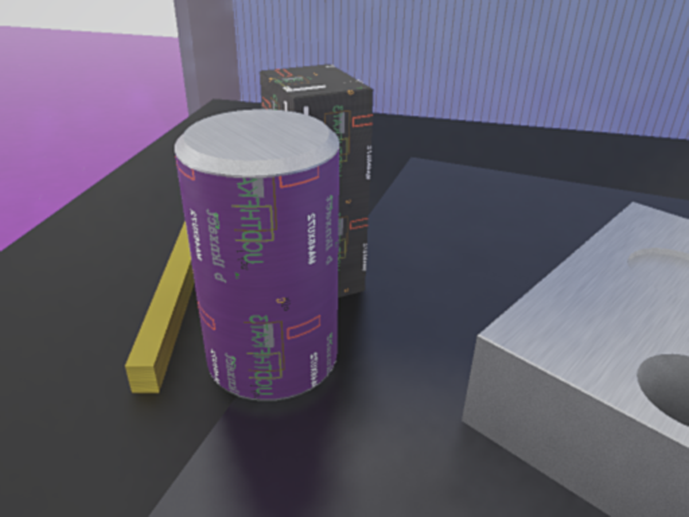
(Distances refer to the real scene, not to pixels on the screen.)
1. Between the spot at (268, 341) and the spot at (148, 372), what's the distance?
7 cm
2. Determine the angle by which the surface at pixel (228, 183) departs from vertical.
0 deg
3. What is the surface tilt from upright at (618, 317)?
90 deg
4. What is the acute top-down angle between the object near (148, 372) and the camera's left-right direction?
88 deg
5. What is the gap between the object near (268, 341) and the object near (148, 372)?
2 cm
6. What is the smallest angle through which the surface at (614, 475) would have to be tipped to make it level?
90 deg
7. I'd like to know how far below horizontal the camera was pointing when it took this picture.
33 deg
